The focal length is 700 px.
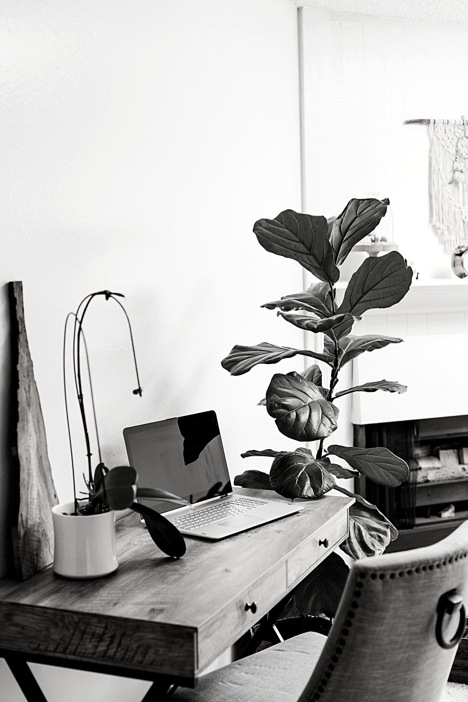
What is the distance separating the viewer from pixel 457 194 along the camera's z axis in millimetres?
3297

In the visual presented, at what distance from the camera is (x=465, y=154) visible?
329cm

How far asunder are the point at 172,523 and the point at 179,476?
24 cm

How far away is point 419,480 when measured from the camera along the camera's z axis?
331 cm

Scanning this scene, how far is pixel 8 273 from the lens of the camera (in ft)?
4.81

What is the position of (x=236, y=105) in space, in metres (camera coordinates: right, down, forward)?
(0.01, -0.86, 2.46)

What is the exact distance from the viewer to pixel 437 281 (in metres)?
3.16

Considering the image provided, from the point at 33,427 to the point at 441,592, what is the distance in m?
0.84

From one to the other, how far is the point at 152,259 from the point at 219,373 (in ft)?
1.78

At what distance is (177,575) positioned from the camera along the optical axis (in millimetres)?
1333

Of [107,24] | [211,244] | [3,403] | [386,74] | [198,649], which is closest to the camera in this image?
[198,649]

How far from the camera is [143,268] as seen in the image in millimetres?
1962

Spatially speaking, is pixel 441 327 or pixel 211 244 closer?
pixel 211 244

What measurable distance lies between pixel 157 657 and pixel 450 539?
1.71 ft

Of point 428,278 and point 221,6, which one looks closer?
point 221,6

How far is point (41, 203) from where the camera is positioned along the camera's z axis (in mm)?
1555

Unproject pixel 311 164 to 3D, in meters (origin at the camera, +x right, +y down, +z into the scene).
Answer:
(0.33, -0.78, 2.94)

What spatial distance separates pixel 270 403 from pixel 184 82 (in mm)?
1028

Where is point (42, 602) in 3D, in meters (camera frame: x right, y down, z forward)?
(-0.33, 0.44, 1.21)

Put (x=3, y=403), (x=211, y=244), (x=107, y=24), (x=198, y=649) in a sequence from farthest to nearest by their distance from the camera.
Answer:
(x=211, y=244)
(x=107, y=24)
(x=3, y=403)
(x=198, y=649)

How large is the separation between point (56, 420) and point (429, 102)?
97.6 inches

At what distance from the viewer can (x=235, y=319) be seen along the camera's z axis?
8.14 ft

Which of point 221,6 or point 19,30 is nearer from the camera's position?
point 19,30
